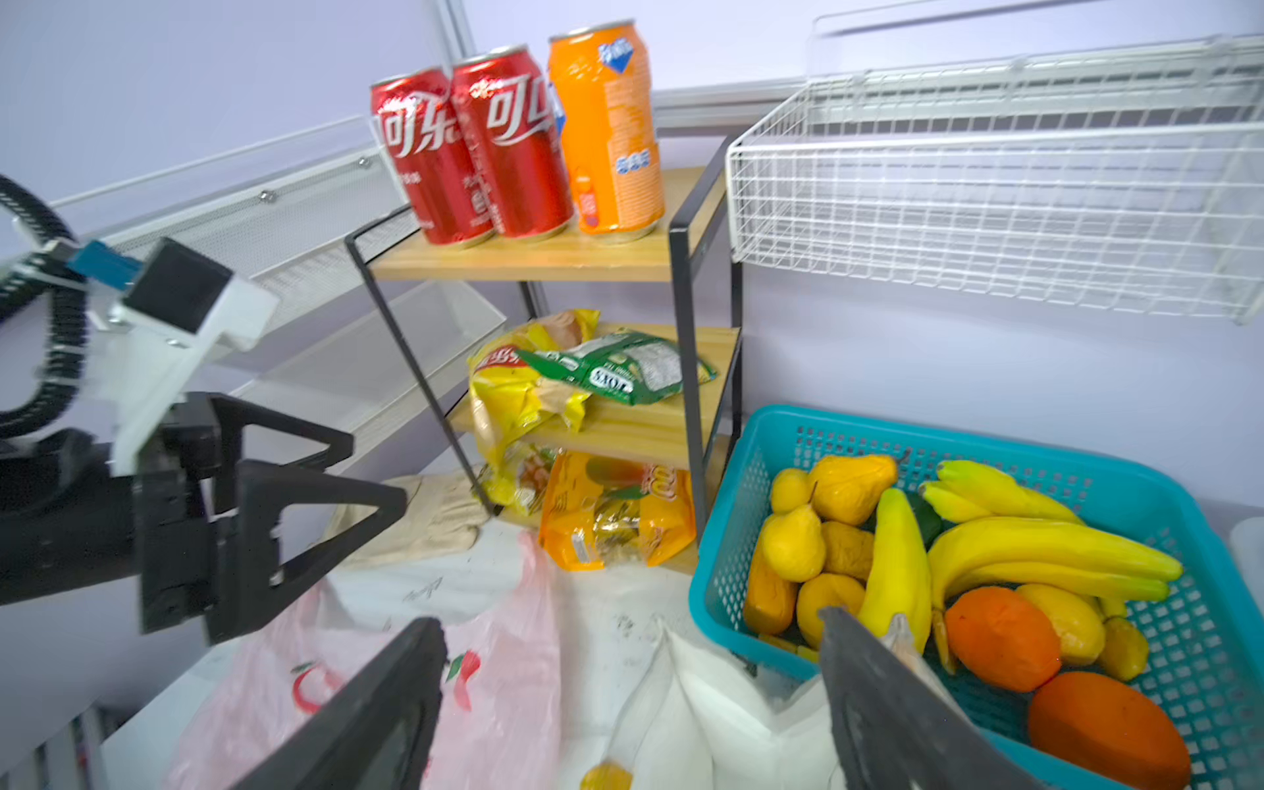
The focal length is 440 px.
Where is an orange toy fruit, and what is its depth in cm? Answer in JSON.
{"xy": [1002, 637], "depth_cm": 33.7}
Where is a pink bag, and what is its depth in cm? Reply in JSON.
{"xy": [498, 733], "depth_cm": 35.2}
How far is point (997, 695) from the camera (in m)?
0.363
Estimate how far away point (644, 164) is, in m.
0.286
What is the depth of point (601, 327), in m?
0.558
